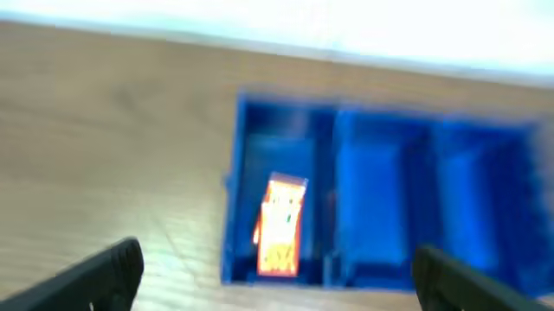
At what distance from the camera does point (x=492, y=124) appear in mm? Number only. Answer: 286
What distance separates point (x=478, y=102) from the camera in mm? Number only. Answer: 395
So how far away from us is point (x=59, y=22) in this picture in mm? Number only. Answer: 354
Work out how far point (x=193, y=222) is from the camera's viewpoint. I need it in mm. Number only. Answer: 300
With point (x=326, y=222) as zero, what's the depth of point (x=202, y=199) in mm? Number only. Answer: 42
Need depth of point (x=255, y=151) from the camera. I need it in mm. Number only. Answer: 328
What is the distance between point (x=326, y=222) and point (x=202, y=199), measured point to point in mm? Number only. Answer: 136
